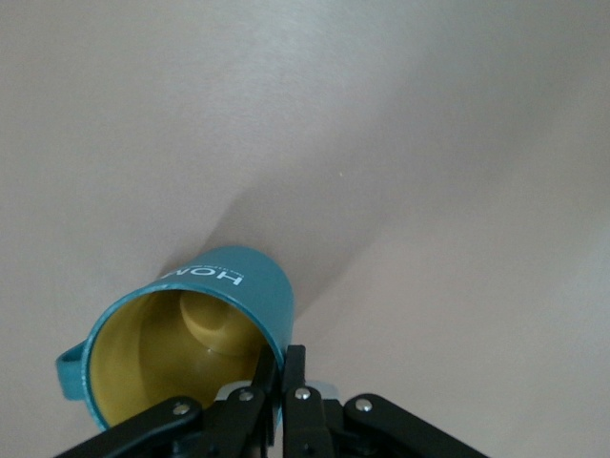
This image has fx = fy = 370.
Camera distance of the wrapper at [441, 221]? not visible
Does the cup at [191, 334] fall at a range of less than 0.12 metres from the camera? no
